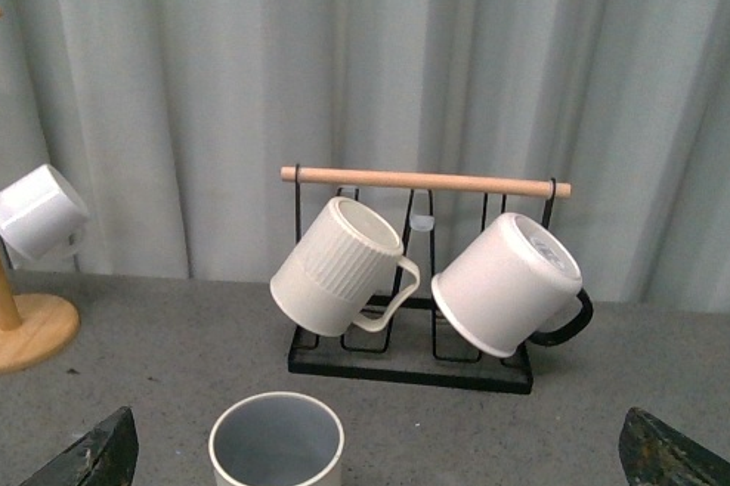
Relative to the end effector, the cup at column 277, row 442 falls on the left.
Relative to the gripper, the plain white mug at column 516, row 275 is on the right.
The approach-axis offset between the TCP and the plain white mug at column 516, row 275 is 12.5 in.
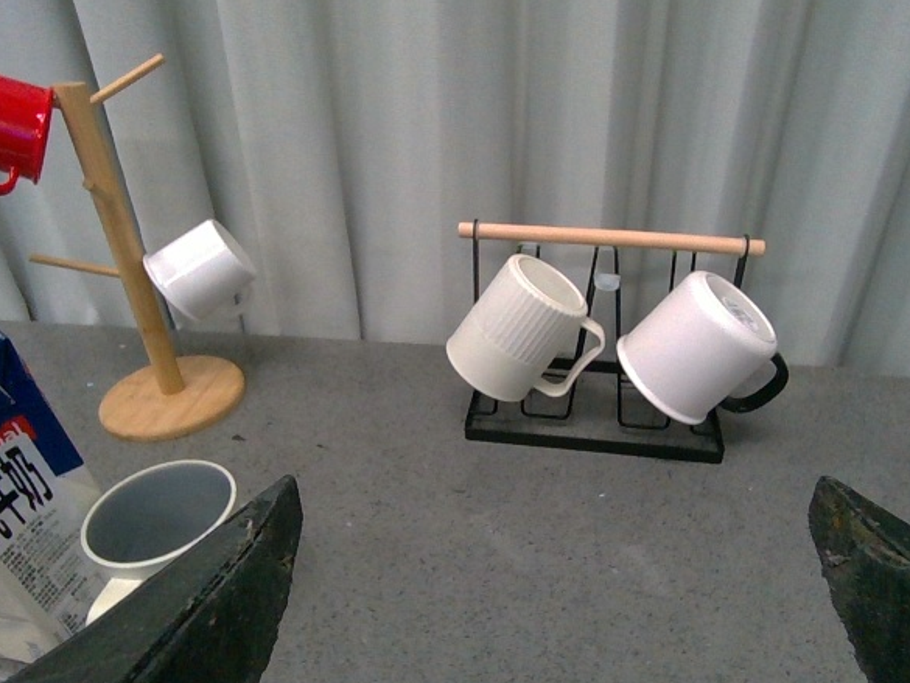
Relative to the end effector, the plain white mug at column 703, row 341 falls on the right.
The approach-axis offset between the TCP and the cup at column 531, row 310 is 13.5 in.
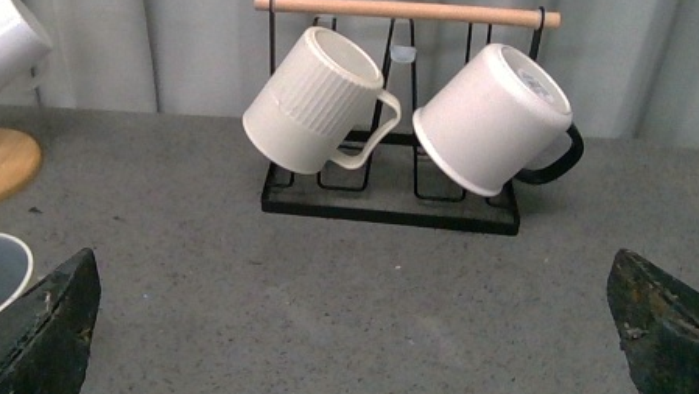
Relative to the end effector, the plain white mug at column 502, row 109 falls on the right.
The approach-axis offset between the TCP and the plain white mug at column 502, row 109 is 12.5 in.
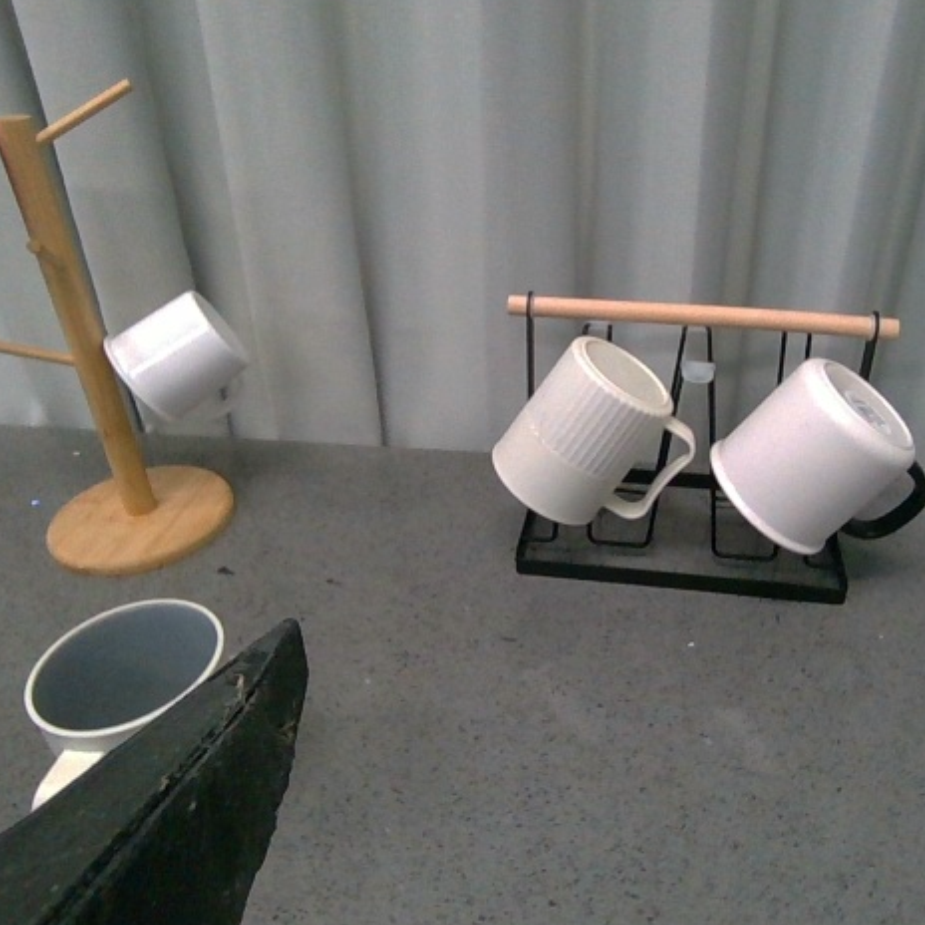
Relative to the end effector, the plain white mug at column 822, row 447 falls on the right.
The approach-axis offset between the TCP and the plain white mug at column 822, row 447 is 12.5 in.
